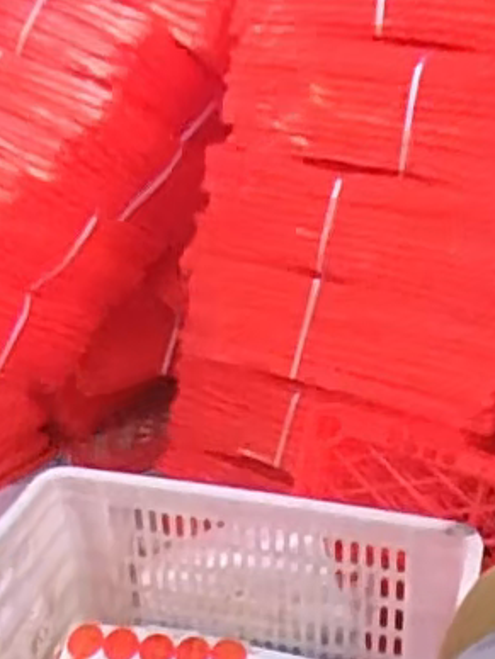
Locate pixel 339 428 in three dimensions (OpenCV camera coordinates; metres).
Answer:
(0.107, 0.116, 1.122)

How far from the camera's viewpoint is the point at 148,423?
1.62 meters

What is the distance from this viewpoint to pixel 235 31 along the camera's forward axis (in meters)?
1.27

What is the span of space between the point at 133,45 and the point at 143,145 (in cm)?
13.1

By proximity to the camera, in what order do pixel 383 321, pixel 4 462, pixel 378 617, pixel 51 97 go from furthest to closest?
pixel 4 462, pixel 51 97, pixel 383 321, pixel 378 617

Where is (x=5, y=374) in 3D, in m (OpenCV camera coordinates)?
(-0.347, 0.065, 1.393)

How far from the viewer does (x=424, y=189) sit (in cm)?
108.6

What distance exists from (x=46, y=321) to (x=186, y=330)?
0.22 m

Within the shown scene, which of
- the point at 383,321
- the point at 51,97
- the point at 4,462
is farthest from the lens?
the point at 4,462

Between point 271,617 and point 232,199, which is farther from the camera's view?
point 232,199

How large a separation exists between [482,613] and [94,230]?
896 millimetres

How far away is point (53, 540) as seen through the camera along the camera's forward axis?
1.07 metres

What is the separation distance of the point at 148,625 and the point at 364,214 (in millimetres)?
535

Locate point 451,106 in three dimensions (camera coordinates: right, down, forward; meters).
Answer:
(0.216, -0.235, 1.053)

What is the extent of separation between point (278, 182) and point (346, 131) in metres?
0.10

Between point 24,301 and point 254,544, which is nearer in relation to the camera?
point 254,544

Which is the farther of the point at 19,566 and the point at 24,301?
the point at 24,301

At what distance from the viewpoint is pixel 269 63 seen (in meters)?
1.20

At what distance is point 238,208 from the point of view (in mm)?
1201

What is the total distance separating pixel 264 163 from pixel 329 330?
217 mm

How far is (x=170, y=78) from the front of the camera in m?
1.33

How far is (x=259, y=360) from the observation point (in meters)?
1.22

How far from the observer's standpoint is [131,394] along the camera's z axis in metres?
1.58
